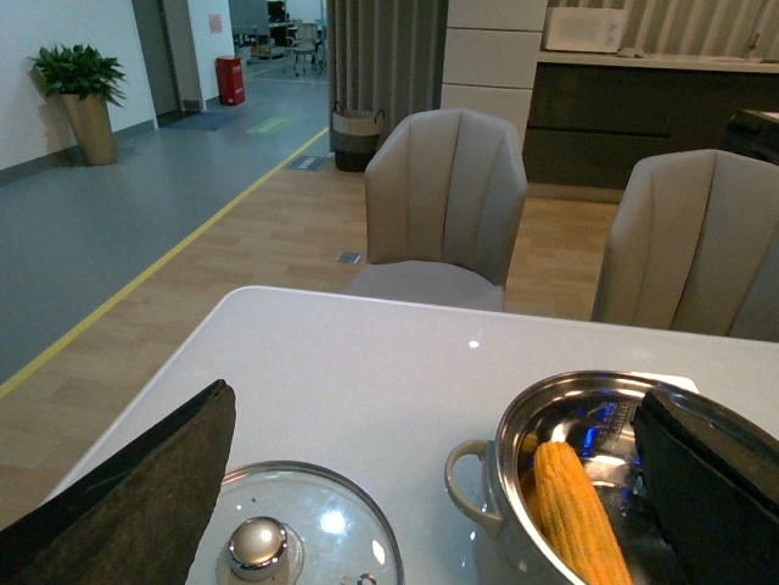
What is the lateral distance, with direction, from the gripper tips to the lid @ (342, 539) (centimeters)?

5.1 centimeters to the left.

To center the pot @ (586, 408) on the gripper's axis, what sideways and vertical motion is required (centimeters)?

17.0 centimeters to the right, 23.5 centimeters down.

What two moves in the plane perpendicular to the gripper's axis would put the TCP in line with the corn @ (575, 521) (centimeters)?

12.3 centimeters to the right, 23.6 centimeters down.

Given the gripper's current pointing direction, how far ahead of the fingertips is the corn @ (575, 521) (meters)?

0.139 meters.

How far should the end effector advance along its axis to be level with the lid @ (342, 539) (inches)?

7.8 inches.

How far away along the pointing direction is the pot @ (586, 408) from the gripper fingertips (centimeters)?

25.2 centimeters.

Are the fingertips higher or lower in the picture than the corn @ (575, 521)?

Higher.

